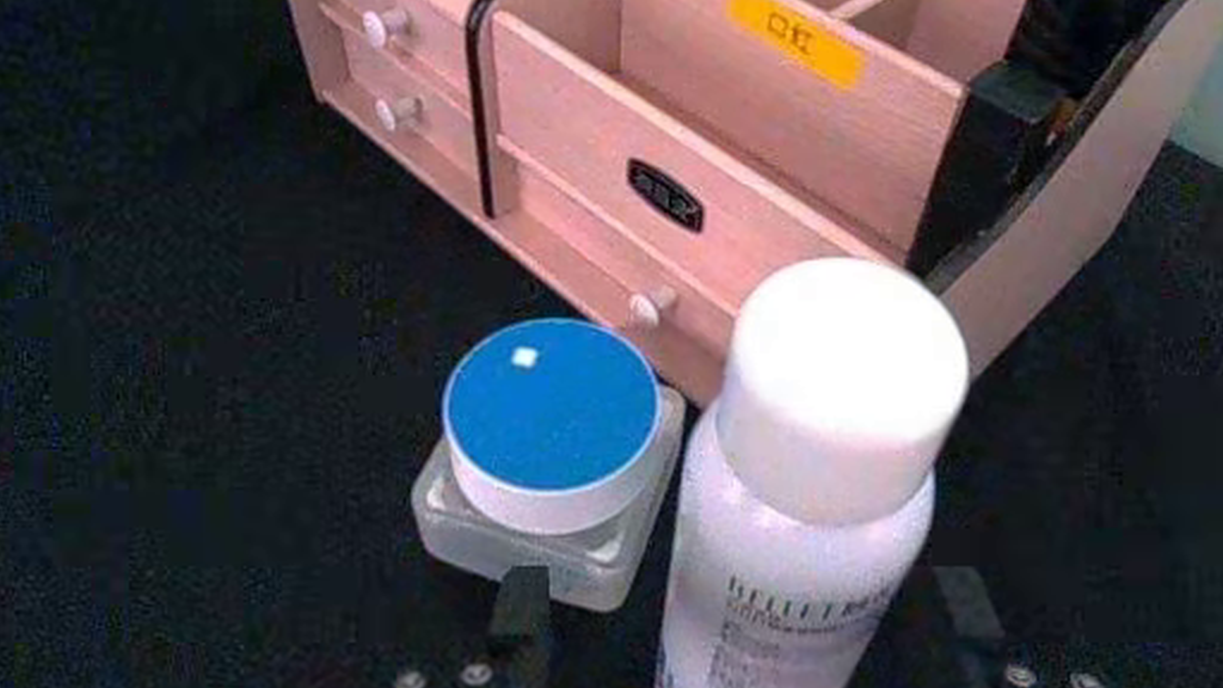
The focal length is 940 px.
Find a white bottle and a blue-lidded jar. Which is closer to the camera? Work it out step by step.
White bottle: pixel (810, 490), depth ~ 14.0 cm
Blue-lidded jar: pixel (552, 419), depth ~ 23.1 cm
Comparison: 14.0 < 23.1
Closer to the camera: white bottle
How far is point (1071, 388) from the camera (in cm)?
32.2
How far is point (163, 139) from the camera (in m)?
0.366
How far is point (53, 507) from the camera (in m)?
0.262
